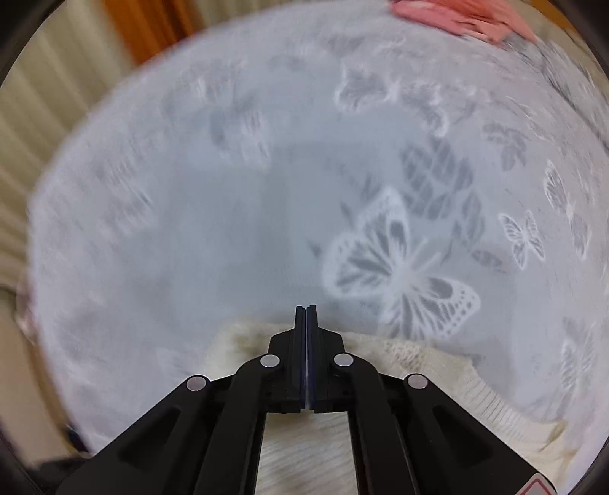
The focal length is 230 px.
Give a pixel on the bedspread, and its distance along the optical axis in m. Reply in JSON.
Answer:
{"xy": [190, 228], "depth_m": 0.159}

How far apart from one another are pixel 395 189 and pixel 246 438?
17.3 cm

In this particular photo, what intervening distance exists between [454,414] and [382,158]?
17.9cm

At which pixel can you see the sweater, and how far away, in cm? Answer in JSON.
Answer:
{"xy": [437, 365], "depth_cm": 10.9}

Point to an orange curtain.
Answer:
(152, 23)

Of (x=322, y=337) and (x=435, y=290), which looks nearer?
(x=322, y=337)

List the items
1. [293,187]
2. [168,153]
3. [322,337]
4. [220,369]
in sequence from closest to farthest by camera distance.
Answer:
[322,337] → [220,369] → [293,187] → [168,153]

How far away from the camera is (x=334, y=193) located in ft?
0.53

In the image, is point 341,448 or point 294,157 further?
point 294,157

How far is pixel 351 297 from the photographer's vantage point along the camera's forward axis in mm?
139

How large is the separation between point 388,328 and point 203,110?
0.27 metres

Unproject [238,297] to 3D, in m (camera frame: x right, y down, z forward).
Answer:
(-0.042, 0.026, 0.141)

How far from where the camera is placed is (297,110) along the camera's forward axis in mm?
196

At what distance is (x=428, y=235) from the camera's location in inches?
5.89

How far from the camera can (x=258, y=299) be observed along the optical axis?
5.54 inches

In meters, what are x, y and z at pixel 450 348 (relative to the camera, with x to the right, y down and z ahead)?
(0.094, 0.060, 0.123)

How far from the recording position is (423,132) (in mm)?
183

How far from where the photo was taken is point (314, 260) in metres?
0.15

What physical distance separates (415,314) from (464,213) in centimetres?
9.3

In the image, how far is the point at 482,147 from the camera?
178 millimetres
